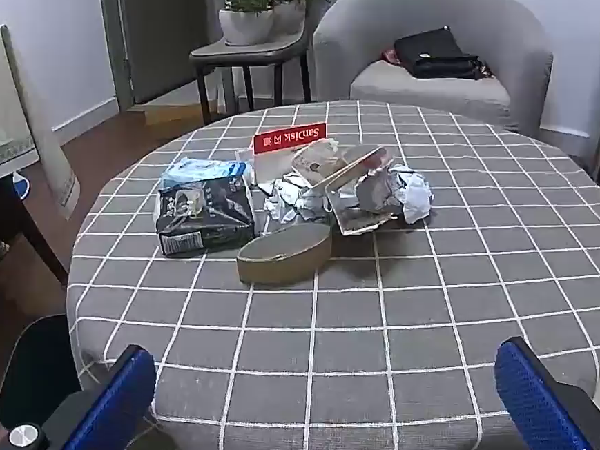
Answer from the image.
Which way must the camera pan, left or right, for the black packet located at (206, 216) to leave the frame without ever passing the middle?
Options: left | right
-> right
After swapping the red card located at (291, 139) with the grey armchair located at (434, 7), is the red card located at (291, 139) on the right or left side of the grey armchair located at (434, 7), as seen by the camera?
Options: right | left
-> right
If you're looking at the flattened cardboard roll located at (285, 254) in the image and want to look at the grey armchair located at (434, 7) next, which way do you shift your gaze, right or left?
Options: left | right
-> right
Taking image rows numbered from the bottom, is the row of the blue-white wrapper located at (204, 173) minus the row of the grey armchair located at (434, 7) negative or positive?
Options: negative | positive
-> negative
